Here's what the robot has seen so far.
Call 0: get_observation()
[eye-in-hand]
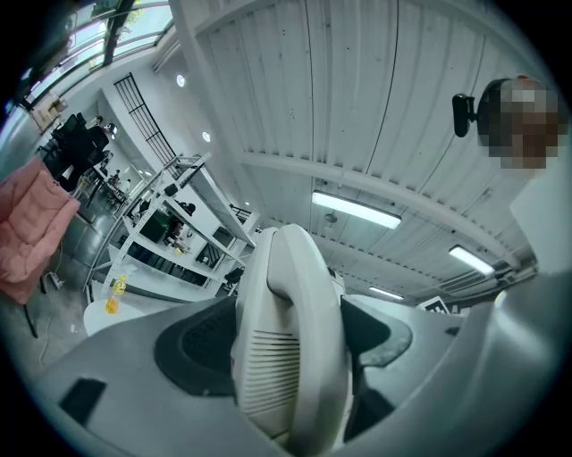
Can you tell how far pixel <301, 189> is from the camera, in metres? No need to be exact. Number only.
2.4
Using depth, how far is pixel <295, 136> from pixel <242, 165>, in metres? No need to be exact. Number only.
1.1
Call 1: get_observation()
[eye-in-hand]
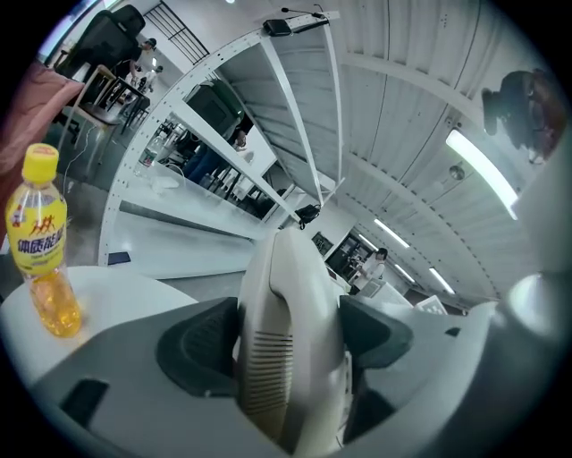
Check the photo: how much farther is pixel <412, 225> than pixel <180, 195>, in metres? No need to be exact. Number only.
2.1
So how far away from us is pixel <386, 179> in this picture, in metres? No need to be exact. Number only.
2.3
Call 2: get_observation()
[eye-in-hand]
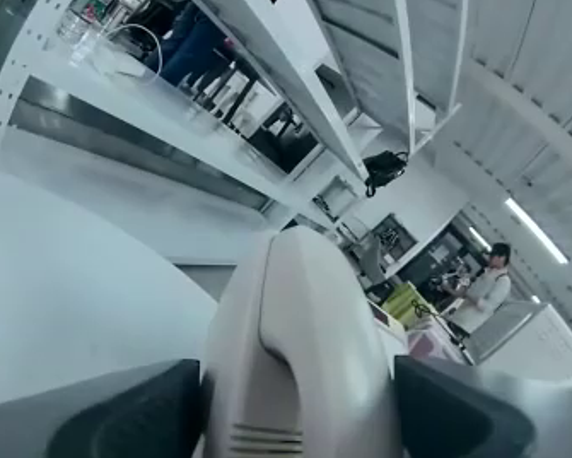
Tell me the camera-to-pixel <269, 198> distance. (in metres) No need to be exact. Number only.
2.3
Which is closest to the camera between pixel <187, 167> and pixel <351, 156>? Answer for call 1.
pixel <187, 167>
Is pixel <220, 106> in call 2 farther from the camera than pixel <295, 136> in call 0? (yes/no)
yes
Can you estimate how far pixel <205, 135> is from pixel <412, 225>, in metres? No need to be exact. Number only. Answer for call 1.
4.3
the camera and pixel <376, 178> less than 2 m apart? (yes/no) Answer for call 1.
no
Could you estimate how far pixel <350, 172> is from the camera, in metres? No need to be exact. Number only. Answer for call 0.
1.6
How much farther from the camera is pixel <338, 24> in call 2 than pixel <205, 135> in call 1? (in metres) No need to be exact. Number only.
0.7
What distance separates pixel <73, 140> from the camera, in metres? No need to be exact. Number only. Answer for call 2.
1.0
